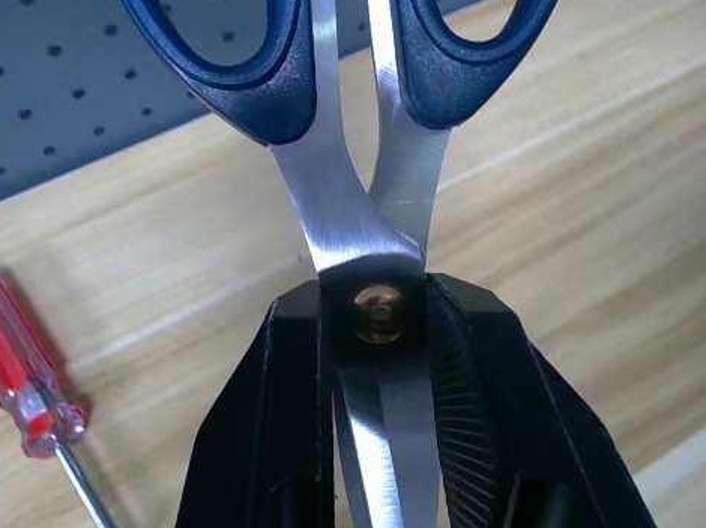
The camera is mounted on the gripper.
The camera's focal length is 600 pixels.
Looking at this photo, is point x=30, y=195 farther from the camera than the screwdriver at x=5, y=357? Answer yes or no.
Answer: yes
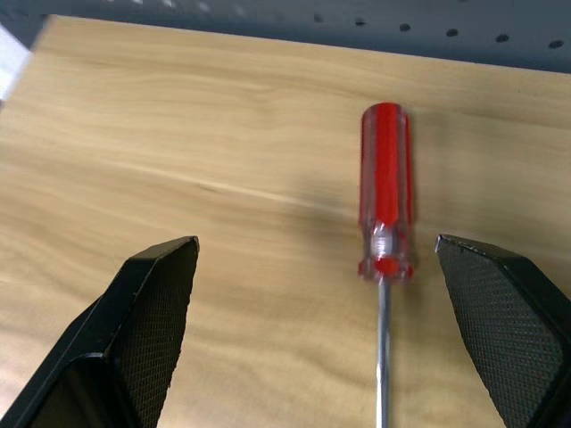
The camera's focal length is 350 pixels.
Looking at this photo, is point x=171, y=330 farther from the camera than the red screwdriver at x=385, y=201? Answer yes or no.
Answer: no
